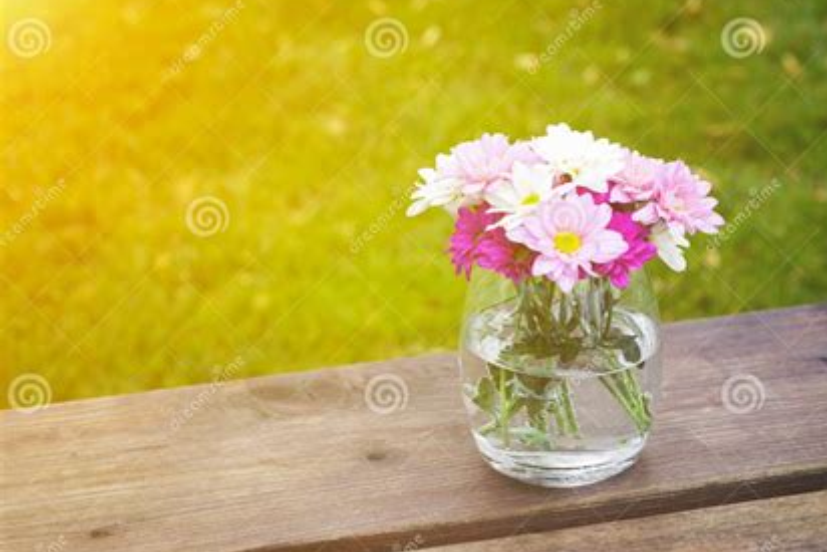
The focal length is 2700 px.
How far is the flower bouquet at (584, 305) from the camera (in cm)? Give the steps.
Edge pixels: (566, 124), (566, 487)
Physical size: about 15.9 cm
Size in pixels = 487 - 124 = 363 px
Depth = focal length * physical size / size in pixels = 2700 * 15.9 / 363 = 118.3 cm
